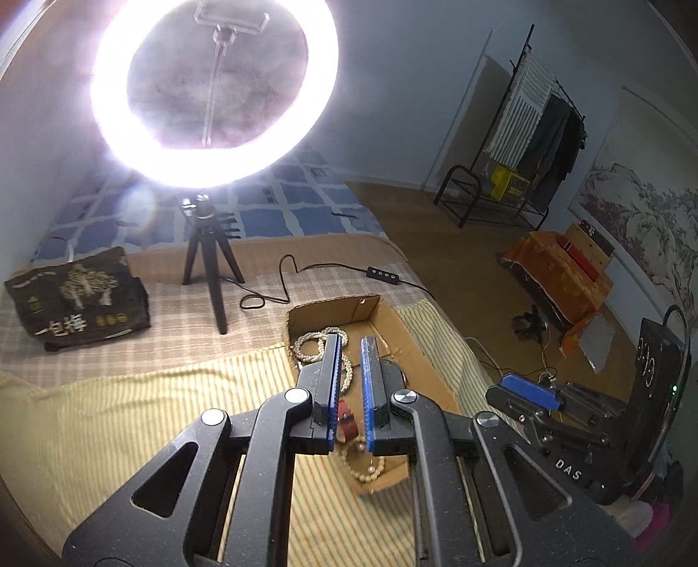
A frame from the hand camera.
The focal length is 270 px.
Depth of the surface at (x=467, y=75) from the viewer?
58.1 in
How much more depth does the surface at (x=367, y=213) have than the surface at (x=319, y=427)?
29.3 in
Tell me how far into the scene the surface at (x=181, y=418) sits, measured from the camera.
10.0 in
